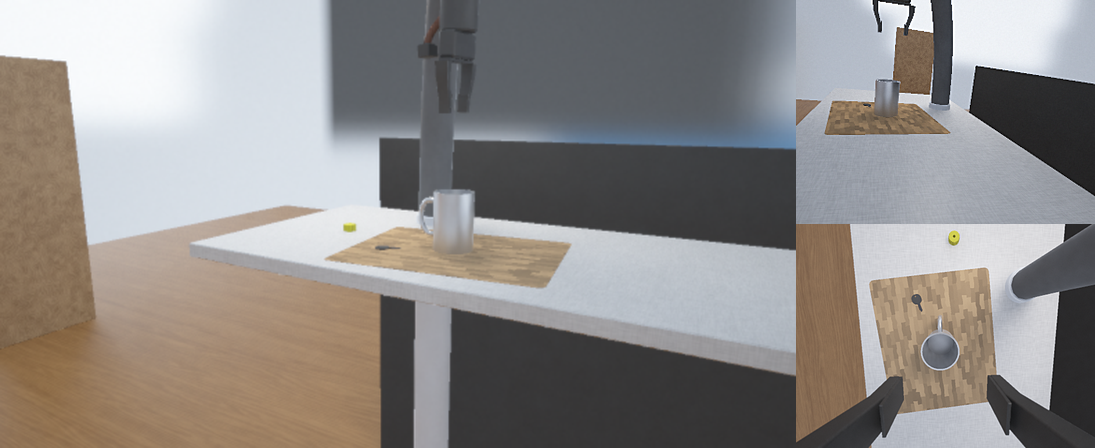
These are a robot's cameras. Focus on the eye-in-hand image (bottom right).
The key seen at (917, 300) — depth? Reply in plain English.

Roughly 34.1 cm.

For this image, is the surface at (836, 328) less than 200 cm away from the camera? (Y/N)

Y

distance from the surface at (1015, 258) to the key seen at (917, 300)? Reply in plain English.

29.0 cm or so.

